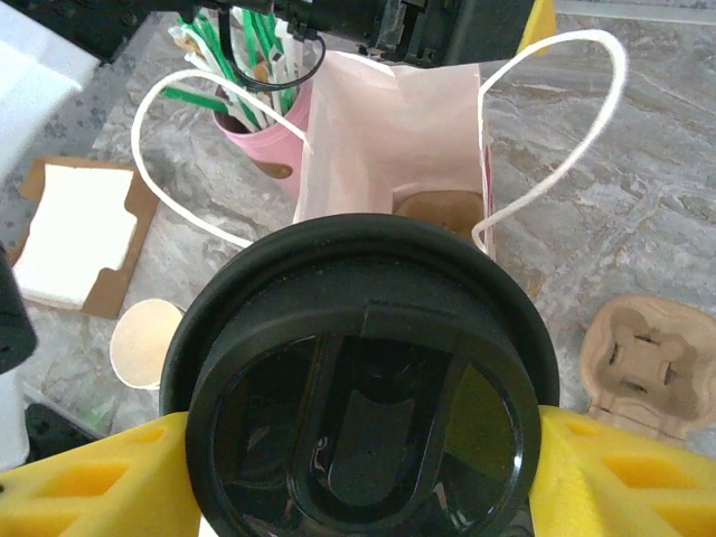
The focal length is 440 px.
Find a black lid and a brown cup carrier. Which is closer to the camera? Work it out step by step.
Black lid: at (369, 379), depth ≈ 8.0 cm
Brown cup carrier: at (650, 346), depth ≈ 40.0 cm
Comparison: 8.0 < 40.0
Closer: black lid
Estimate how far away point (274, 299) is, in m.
0.081
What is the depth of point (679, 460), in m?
0.068
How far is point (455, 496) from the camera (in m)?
0.087
